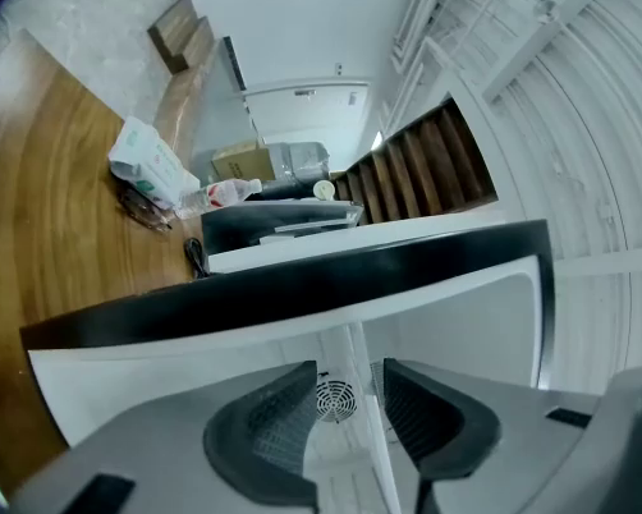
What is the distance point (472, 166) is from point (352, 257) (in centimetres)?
228.5

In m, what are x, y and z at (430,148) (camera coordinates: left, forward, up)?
(-1.266, 1.940, 1.332)

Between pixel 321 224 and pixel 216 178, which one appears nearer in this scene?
pixel 321 224

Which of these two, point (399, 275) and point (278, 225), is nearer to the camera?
point (399, 275)

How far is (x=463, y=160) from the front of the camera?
161.2 centimetres

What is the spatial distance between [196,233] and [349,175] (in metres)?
2.910

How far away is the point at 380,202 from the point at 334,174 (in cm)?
103.2

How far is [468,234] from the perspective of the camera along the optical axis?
0.080 m

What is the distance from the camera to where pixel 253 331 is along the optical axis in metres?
0.074

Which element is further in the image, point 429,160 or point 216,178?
point 429,160

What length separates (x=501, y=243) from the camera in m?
0.079

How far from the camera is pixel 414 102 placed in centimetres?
213.4

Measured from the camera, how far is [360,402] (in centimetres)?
25.9

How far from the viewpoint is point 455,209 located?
176.5cm

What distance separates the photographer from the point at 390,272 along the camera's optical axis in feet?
0.252

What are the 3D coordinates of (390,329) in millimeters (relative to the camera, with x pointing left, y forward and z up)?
(-107, 273, -113)

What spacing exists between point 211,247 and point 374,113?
3.846 m
